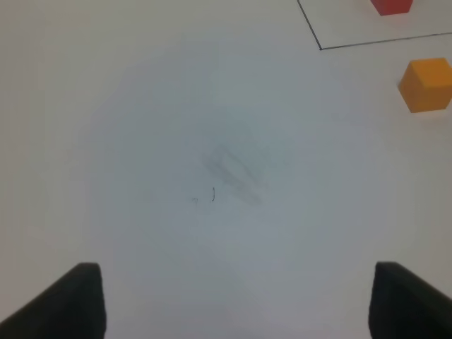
1. From the wrist camera, does the orange cube at (426, 84) show up left or right of the gripper?
Right
2. If the hand keeps moving straight where it points, how far until the fingertips are level with the orange cube at (426, 84)?
339 millimetres
